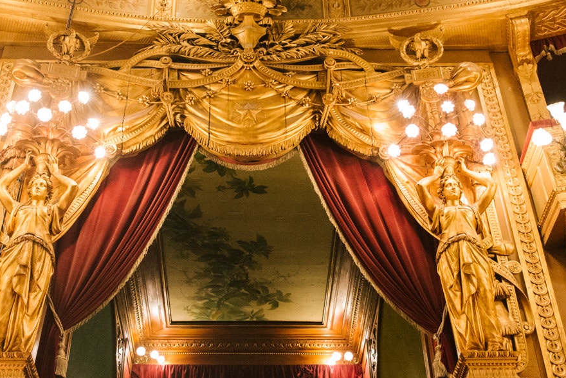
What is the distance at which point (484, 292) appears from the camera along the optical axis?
6.09 metres

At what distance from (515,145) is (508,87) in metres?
0.75

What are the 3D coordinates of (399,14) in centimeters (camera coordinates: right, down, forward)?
(118, -177, 826)

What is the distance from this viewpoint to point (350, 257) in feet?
30.5

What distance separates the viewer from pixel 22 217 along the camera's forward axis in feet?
20.8

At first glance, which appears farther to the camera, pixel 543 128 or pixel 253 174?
pixel 253 174

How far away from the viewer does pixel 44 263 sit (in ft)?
20.1

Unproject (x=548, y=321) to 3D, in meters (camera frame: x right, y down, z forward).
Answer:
(2.07, 1.03, 6.37)

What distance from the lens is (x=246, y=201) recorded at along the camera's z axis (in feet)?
29.1

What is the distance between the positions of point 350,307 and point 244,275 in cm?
139

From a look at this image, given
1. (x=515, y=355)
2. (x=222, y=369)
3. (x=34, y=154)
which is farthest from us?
(x=222, y=369)

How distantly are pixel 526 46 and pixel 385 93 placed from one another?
1.51 metres

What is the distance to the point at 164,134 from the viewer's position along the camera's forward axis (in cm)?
748

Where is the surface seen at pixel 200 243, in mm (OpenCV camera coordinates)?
(-964, 628, 9456)

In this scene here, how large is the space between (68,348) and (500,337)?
3.38 m

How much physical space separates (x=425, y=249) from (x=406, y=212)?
40 cm

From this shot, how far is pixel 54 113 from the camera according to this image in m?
7.13

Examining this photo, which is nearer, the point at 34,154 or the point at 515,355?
the point at 515,355

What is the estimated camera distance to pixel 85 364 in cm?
945

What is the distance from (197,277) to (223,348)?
1243 millimetres

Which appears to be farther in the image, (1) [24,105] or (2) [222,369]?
(2) [222,369]

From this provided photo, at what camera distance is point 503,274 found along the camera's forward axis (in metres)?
6.32

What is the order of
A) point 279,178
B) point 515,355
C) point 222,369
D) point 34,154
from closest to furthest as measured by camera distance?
point 515,355
point 34,154
point 279,178
point 222,369
